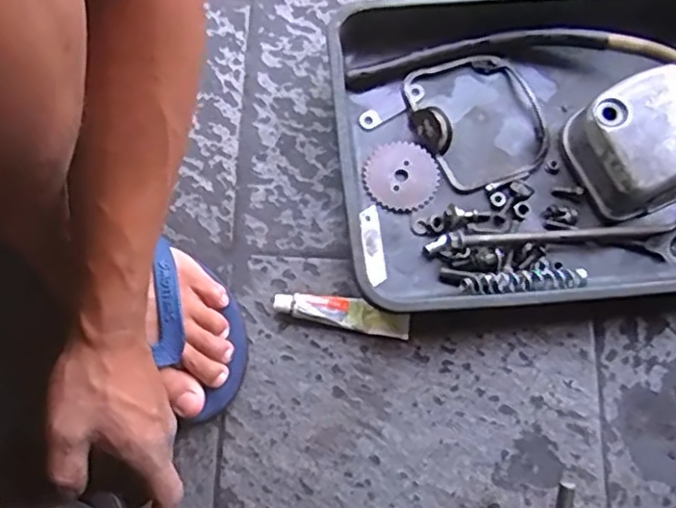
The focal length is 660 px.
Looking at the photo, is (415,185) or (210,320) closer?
(210,320)

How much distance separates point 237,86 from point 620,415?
0.426 metres

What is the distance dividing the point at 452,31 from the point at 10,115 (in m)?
0.470

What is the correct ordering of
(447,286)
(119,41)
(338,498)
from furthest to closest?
(447,286)
(338,498)
(119,41)

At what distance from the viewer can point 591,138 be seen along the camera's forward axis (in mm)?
575

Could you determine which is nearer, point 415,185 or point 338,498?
point 338,498

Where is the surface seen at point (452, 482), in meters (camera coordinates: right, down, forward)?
(0.086, 0.177, 0.514)

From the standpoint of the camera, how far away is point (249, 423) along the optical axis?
0.512 meters

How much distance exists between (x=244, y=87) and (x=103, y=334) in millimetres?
296

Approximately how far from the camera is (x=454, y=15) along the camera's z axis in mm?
605

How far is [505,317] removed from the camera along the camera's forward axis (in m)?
0.559

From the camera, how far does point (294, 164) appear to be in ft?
1.929

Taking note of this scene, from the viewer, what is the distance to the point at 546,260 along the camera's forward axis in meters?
0.568

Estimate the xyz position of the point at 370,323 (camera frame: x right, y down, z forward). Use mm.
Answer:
(25, 58, 546)

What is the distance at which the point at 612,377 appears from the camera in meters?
0.554

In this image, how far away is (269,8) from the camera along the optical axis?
2.071 ft

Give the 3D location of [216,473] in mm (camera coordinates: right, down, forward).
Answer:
(-95, 171, 498)

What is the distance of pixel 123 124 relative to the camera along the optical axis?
36.0cm

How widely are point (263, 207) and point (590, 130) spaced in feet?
0.911

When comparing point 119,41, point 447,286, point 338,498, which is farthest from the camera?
point 447,286

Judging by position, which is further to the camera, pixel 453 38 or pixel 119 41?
pixel 453 38

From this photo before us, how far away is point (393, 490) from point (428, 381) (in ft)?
0.293

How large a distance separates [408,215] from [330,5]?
22.1 cm
